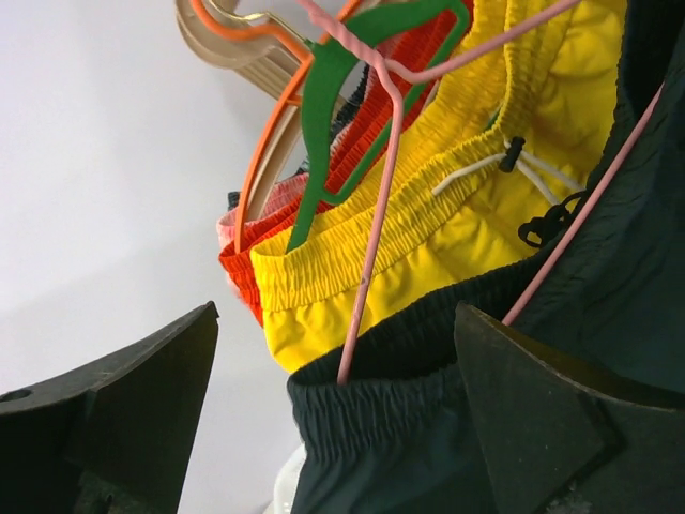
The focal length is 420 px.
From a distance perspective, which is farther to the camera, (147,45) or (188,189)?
(188,189)

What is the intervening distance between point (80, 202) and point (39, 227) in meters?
0.066

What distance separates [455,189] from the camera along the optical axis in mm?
285

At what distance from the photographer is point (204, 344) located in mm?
135

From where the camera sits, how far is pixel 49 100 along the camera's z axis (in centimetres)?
47.4

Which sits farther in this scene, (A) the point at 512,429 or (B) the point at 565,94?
(B) the point at 565,94

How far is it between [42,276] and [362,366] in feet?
1.841

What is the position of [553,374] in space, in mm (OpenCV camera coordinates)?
(43, 24, 84)

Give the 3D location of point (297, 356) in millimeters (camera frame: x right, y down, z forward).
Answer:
(-35, 78, 333)

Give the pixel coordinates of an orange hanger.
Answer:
[268, 138]

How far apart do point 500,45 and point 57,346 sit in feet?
2.295

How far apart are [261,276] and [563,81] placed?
0.808 ft

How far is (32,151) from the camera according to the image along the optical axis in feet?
1.626

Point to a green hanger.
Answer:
(321,138)

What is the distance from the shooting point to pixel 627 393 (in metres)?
0.072

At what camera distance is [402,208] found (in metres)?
0.280

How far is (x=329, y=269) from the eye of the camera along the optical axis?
12.11 inches

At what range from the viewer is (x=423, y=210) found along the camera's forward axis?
0.286 meters

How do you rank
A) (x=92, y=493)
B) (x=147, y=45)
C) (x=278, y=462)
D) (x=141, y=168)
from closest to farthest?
1. (x=92, y=493)
2. (x=147, y=45)
3. (x=141, y=168)
4. (x=278, y=462)
